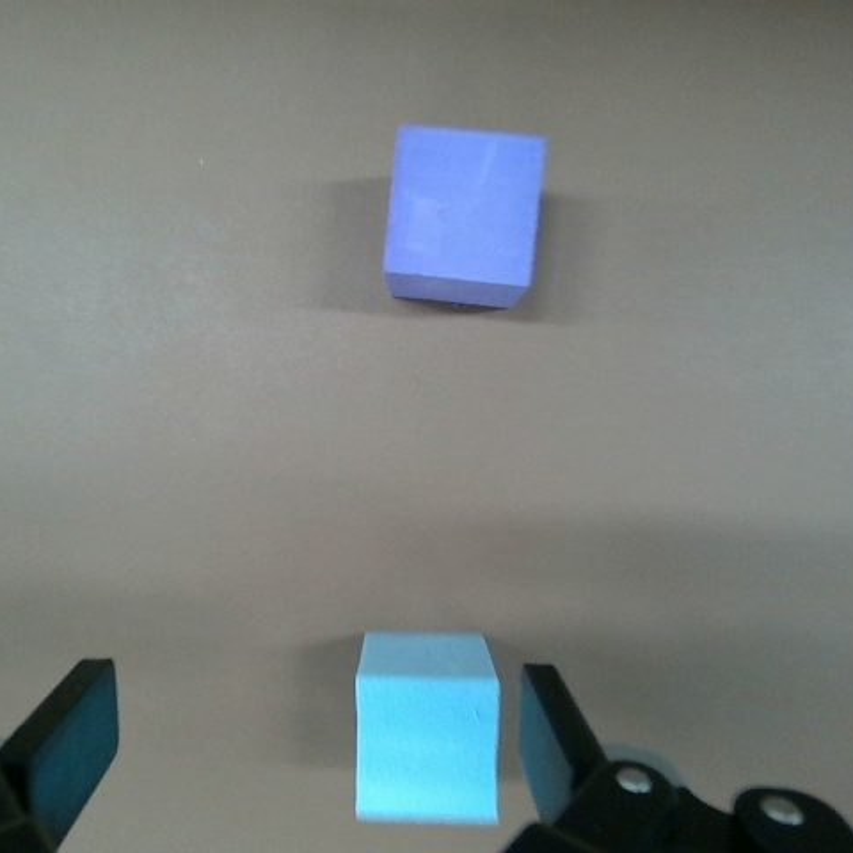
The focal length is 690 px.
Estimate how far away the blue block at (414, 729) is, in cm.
28.8
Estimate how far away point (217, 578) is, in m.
0.351
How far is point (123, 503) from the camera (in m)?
0.352
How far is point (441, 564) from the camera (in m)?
0.344
